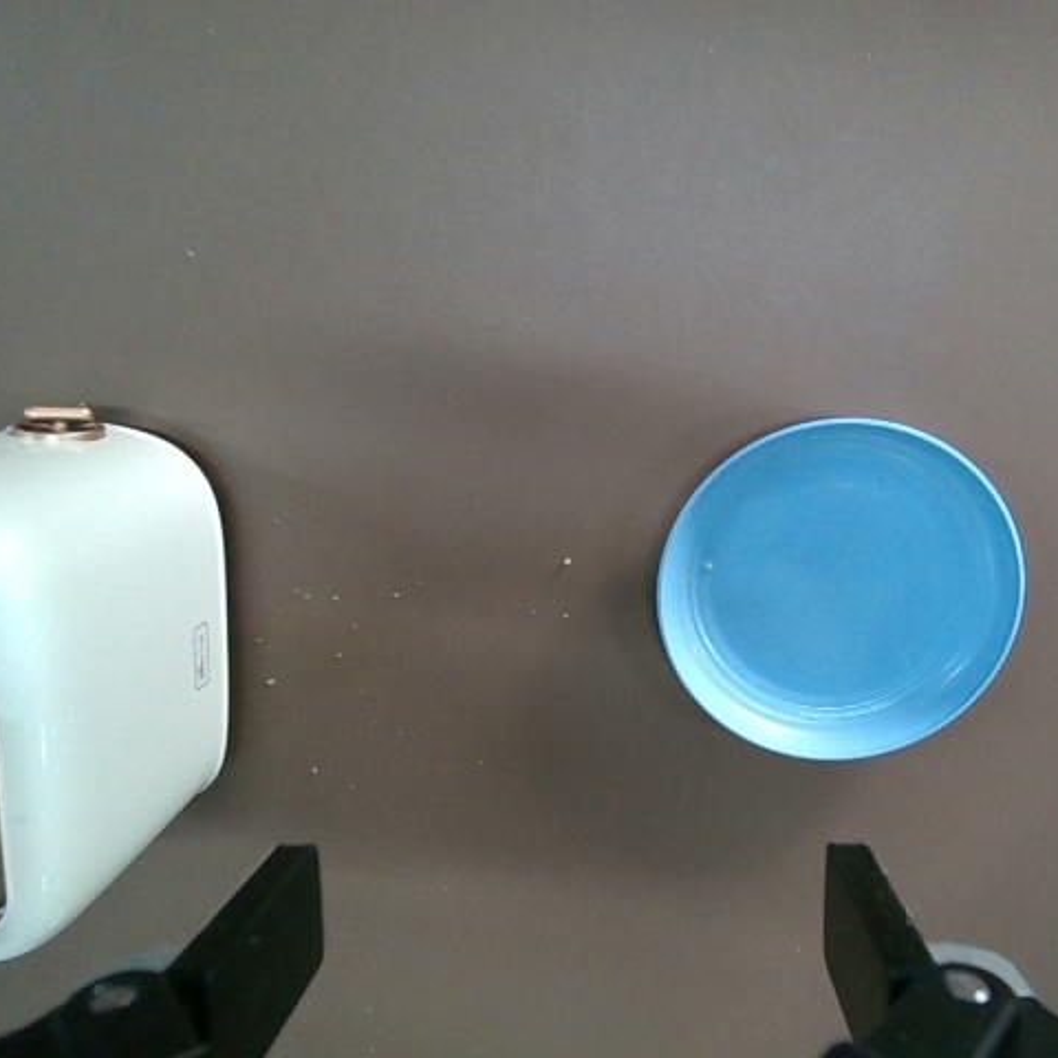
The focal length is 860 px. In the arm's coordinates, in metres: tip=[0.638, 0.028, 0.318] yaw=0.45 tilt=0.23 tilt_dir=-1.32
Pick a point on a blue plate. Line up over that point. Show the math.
Blue plate: at (840, 578)
Going straight down, the gripper lands at: (637, 467)
Gap right in the picture ≈ 0.114 m
Gap up in the picture ≈ -0.063 m
Picture right, in the arm's axes = (cos(yaw), sin(yaw)) = (cos(0.45), sin(0.45)) = (0.900, 0.435)
Picture up, in the arm's axes = (-sin(yaw), cos(yaw)) = (-0.435, 0.900)
Move = gap right × picture right + gap up × picture up = 0.114 × (0.900, 0.435) + (-0.063) × (-0.435, 0.900) = (0.130, -0.007) m
Goal = tip + move = (0.638, 0.028) + (0.130, -0.007) = (0.768, 0.021) m
Distance to move = √(0.130² + (-0.007)²) = 0.130 m
Already lined up (within 0.02 m)? 0.130 ≥ 0.02, so no
